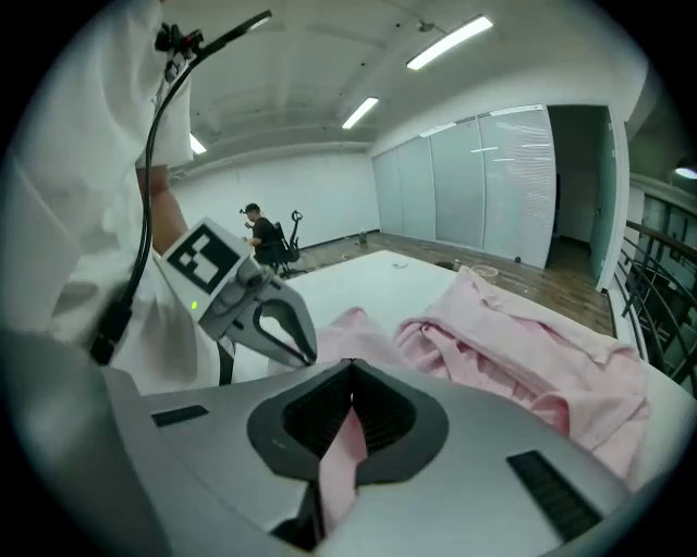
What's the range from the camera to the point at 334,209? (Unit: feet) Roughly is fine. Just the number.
14

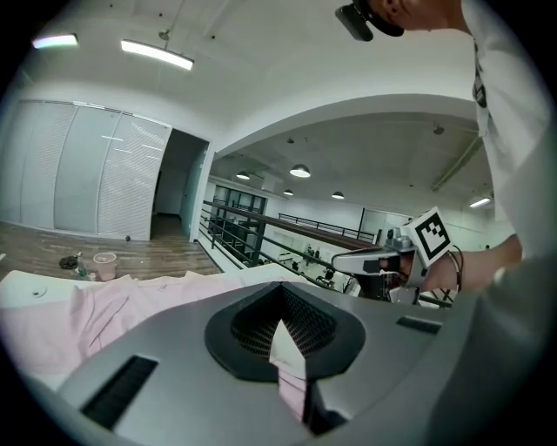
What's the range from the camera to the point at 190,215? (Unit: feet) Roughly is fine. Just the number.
9

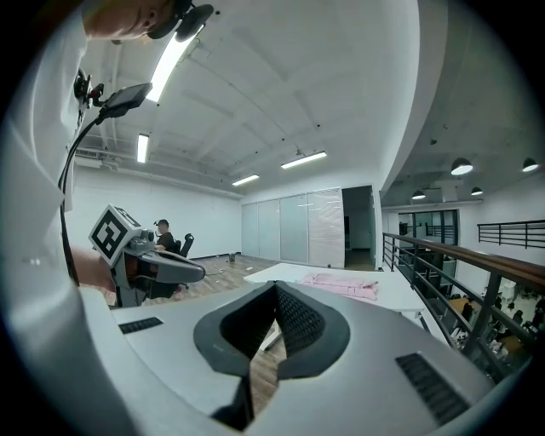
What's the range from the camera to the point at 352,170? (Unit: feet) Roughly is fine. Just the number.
8

